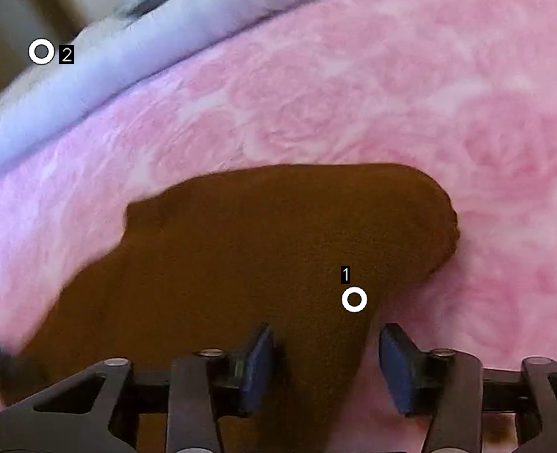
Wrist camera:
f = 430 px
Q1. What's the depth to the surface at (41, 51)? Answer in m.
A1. 2.751 metres.

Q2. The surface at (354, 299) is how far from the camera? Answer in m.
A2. 0.174 metres.

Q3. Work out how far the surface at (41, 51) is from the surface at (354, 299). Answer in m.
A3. 3.457 metres.

